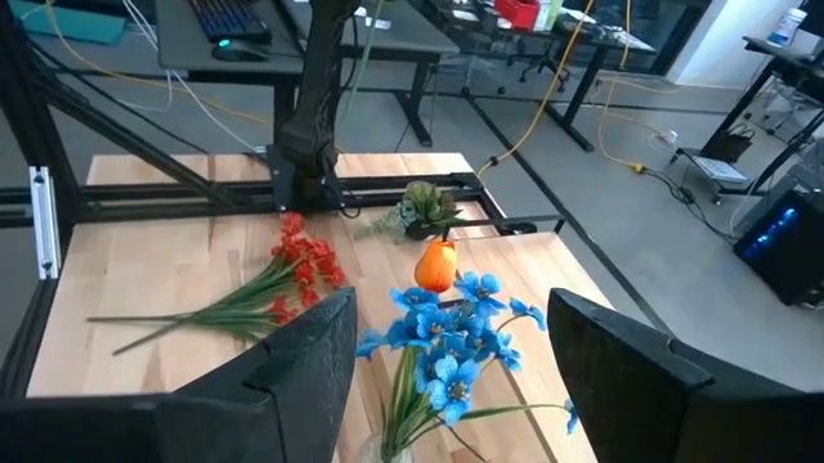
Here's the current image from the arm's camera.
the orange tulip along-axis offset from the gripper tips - 20 centimetres
